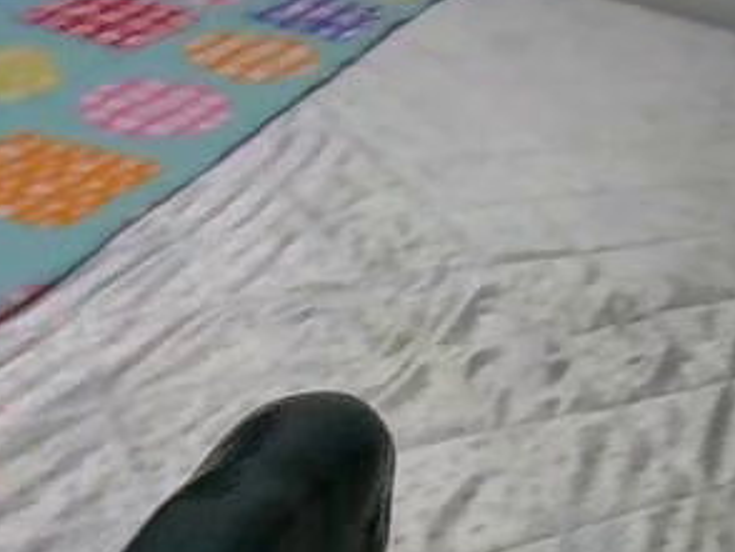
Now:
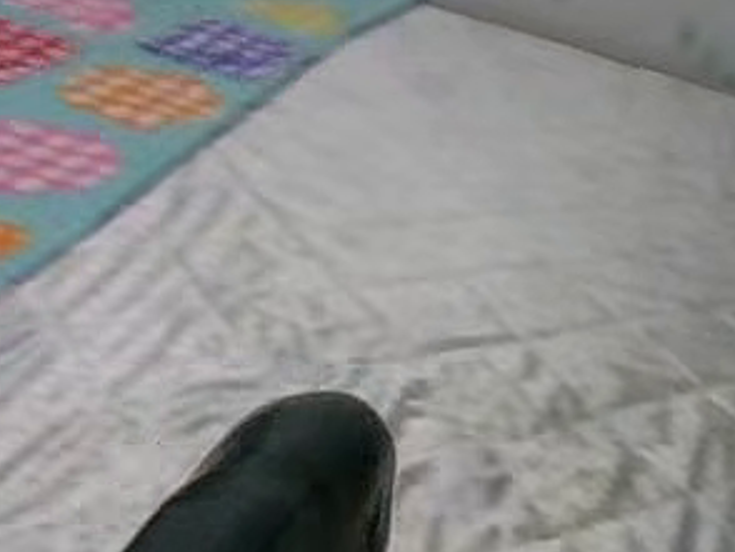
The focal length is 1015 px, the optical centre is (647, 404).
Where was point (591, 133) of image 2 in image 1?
[655, 82]
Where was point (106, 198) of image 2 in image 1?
[223, 140]
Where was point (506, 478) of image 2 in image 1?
[565, 362]
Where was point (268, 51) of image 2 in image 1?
[361, 15]
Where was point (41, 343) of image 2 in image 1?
[175, 252]
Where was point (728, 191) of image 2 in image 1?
out of view
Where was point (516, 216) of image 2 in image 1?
[582, 152]
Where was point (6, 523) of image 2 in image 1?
[152, 383]
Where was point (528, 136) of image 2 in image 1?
[596, 85]
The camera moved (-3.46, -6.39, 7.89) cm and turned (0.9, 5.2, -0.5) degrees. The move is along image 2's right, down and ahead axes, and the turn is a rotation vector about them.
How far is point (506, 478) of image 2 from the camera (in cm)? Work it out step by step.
Same point in image 1: (565, 362)
Lens distortion: small
Without the rotation = (565, 362) rotated by (-0.9, -5.2, 0.5) degrees = (472, 376)
Disparity in y = 376 - 478 = -102 px
Pixels from centre = 376 - 404 = -28 px
Depth = (focal length * move down - pixels from centre * move ahead) / disparity = (1015 * (-6.39) - (-28) * 7.89) / (-102) = (-6485.85 - (-220.92)) / (-102) = -6264.93 / (-102) = 61.4 cm
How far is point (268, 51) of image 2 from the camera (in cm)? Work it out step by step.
Same point in image 1: (361, 15)
Lens distortion: small
Without the rotation = (361, 15) rotated by (-0.9, -5.2, 0.5) degrees = (264, 19)
Disparity in y = 19 - 51 = -32 px
Pixels from centre = 19 - 404 = -385 px
Depth = (focal length * move down - pixels from centre * move ahead) / disparity = (1015 * (-6.39) - (-385) * 7.89) / (-32) = (-6485.85 - (-3037.65)) / (-32) = -3448.2 / (-32) = 107.8 cm
